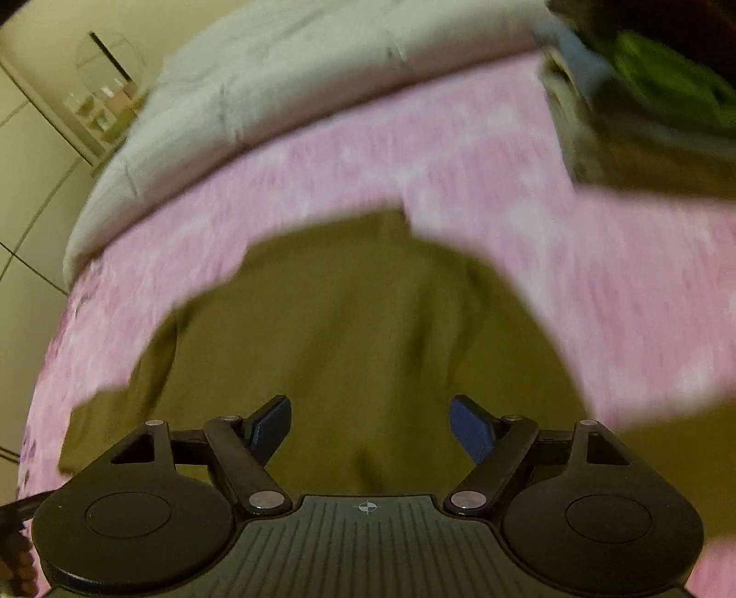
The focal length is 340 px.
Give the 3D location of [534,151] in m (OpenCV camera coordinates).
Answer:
(0.169, -0.166, 0.280)

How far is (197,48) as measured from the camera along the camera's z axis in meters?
0.83

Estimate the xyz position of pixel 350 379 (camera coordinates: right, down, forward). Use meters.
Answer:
(-0.008, 0.039, 0.232)

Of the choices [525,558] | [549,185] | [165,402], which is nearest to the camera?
[525,558]

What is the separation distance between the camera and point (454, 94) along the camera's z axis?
0.38 metres

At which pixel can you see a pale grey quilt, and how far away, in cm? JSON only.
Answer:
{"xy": [276, 78], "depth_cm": 43.4}

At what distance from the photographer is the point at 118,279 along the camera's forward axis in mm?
534

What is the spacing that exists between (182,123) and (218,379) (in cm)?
50.2

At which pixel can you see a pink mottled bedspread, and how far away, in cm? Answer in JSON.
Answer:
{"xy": [597, 284], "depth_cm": 20.0}

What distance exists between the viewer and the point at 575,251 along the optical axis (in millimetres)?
220

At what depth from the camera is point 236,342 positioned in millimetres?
298

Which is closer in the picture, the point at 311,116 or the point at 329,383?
the point at 329,383

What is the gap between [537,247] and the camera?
0.24 meters

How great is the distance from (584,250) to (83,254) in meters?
1.06

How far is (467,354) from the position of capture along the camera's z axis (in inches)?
8.14

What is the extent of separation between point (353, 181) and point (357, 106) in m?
0.20

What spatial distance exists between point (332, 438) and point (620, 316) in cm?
20.7

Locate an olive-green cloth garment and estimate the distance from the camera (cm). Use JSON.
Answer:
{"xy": [359, 331], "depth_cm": 25.0}

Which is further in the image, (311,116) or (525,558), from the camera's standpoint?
(311,116)

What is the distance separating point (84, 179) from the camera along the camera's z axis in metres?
1.42
